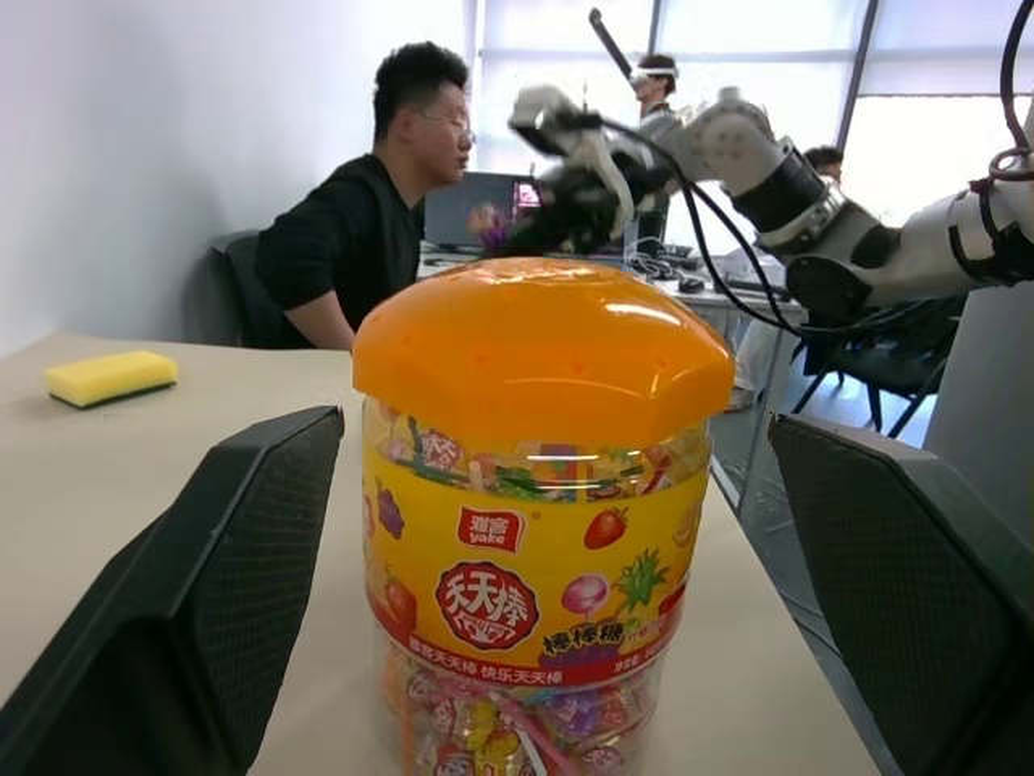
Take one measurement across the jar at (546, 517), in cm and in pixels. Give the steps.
Real size ≈ 11.9 cm
Opposite edges: (364, 517), (700, 517)
Size in pixels = 700 − 364 = 336 px
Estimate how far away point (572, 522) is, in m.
0.195
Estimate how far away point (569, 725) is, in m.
0.227
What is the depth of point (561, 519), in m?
0.195
